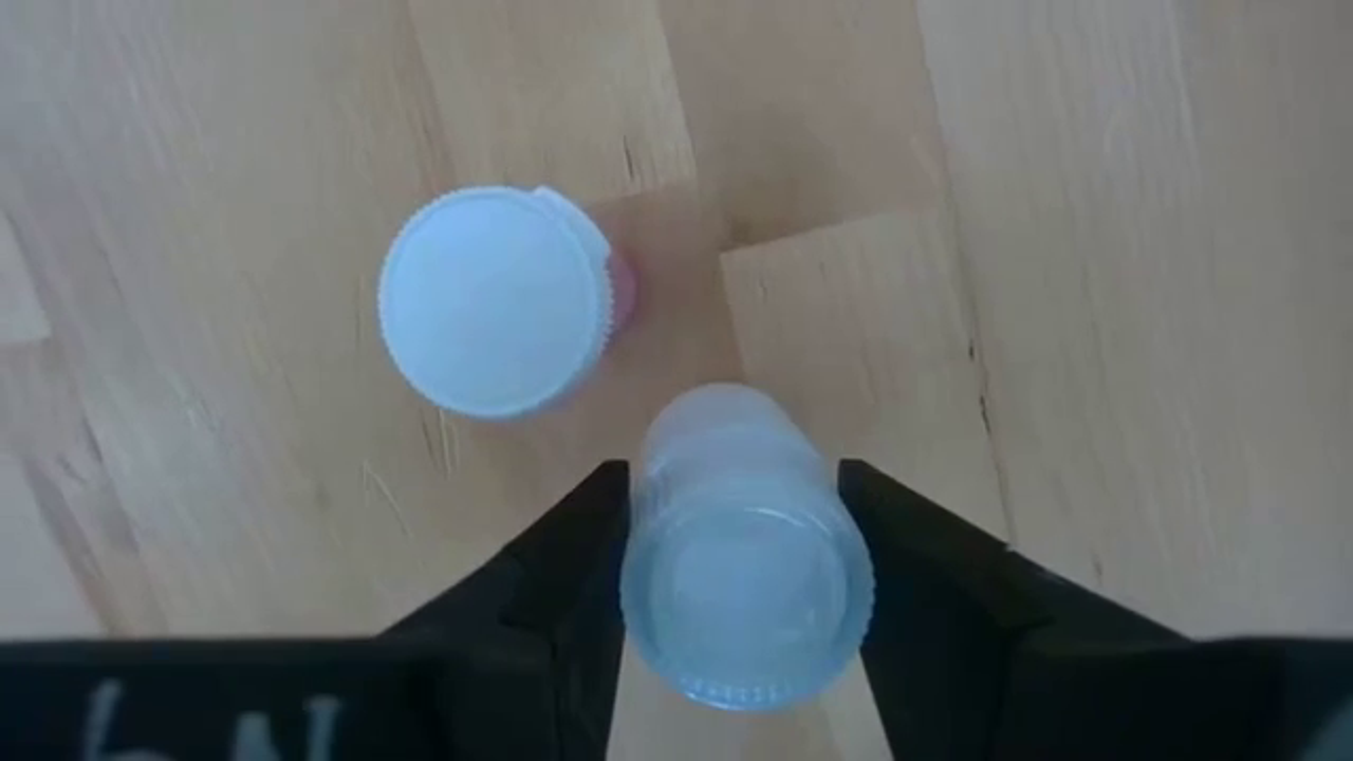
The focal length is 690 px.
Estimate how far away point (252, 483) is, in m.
0.15
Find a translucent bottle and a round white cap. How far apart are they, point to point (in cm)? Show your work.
Translucent bottle: at (749, 569), depth ≈ 8.1 cm
Round white cap: at (495, 284), depth ≈ 7.6 cm
Offset in the image plane ≈ 4.4 cm
Depth offset = 8.1 − 7.6 = 0.5 cm
Distance = √(offset in the image plane² + depth offset²) = √(4.4² + 0.5²) = 4.4 cm
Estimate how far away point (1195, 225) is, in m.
0.13
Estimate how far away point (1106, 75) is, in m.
0.13
